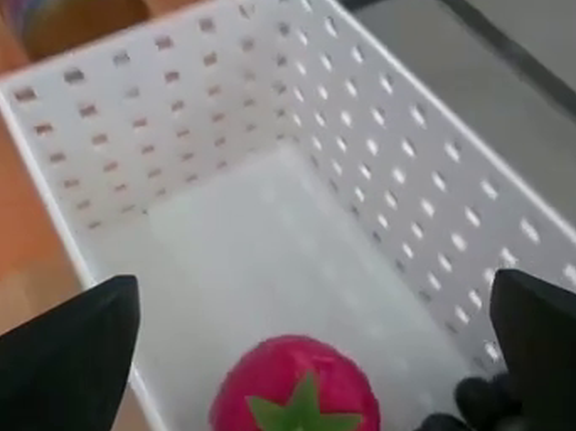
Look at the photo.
What 3D move, in the hand's own frame, puts the fingertips on the red strawberry seen at x=297, y=413? No need to be exact. Don't use digits.
Answer: Left by zero centimetres; down by eight centimetres; forward by six centimetres
Is the fingertip distance to the white perforated basket seen at x=263, y=174 shorter than 16 centimetres? Yes or no?
Answer: No
distance camera the dark round fruit seen at x=479, y=401
No need to be exact. Don't use digits.
Answer: Twenty-one centimetres
The gripper should point straight at the dark round fruit seen at x=479, y=401. How far must it move in each in-plane direction? No need to be exact. Don't use digits.
Answer: Right by seven centimetres; down by nine centimetres
